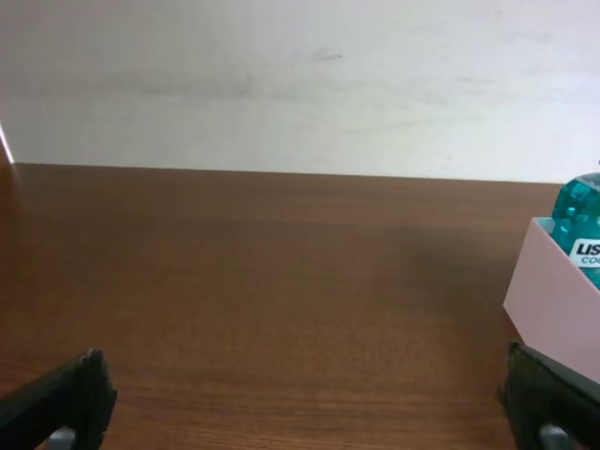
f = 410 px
Between the spot at (x=469, y=338) and the spot at (x=33, y=83), the one more in the foreground is the spot at (x=469, y=338).
The distance of the spot at (x=33, y=83) from the spot at (x=469, y=338) is about 67cm.
The camera's distance to the spot at (x=238, y=313) comes out to 36cm.
The spot at (x=100, y=433) is at a depth of 9cm.
The range from the camera to the spot at (x=124, y=168) is 66cm.
Of the spot at (x=318, y=223) and the spot at (x=554, y=304), the one in front from the camera's view is the spot at (x=554, y=304).
The 3D distance between the spot at (x=554, y=304) and the spot at (x=100, y=433) comes to 30cm.
